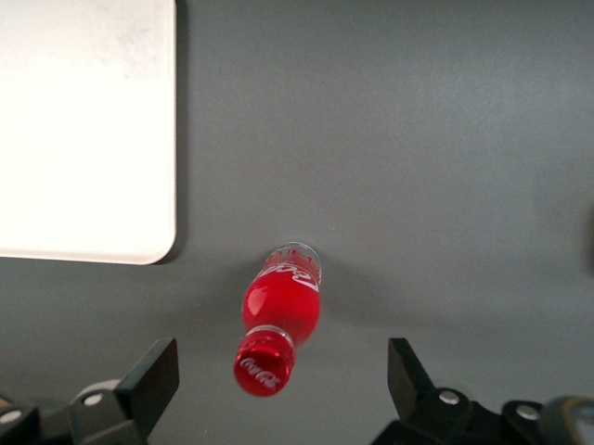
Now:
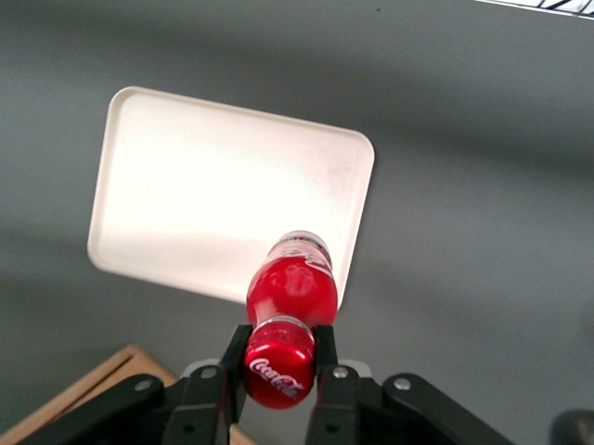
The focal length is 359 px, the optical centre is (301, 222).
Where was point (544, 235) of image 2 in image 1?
[462, 77]
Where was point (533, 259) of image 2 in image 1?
[451, 118]
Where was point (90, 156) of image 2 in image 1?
out of view
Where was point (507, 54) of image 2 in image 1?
out of view
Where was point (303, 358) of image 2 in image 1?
moved
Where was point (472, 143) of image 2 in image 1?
out of view
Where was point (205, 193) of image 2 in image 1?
out of view
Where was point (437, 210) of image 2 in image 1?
[292, 69]
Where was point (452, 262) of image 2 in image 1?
[331, 146]
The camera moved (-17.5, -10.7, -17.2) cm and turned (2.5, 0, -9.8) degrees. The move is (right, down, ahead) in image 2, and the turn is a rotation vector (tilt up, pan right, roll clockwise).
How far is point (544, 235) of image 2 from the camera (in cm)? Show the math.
Match in image 1: (462, 77)
Lens distortion: small
Corrected for the turn = (462, 77) rotated by (-2.5, 0, 9.8) degrees = (480, 124)
Disparity in y = 124 - 235 = -111 px
Pixels from centre = 124 - 222 = -98 px
Depth = (focal length * move down - pixels from centre * move ahead) / disparity = (359 * (-10.7) - (-98) * (-17.2)) / (-111) = (-3841.3 - 1685.6) / (-111) = -5526.9 / (-111) = 49.8 cm
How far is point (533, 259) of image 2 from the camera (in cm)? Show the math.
Match in image 1: (451, 118)
Lens distortion: small
Corrected for the turn = (451, 118) rotated by (-2.5, 0, 9.8) degrees = (464, 161)
Disparity in y = 161 - 259 = -98 px
Pixels from centre = 161 - 222 = -61 px
Depth = (focal length * move down - pixels from centre * move ahead) / disparity = (359 * (-10.7) - (-61) * (-17.2)) / (-98) = (-3841.3 - 1049.2) / (-98) = -4890.5 / (-98) = 49.9 cm
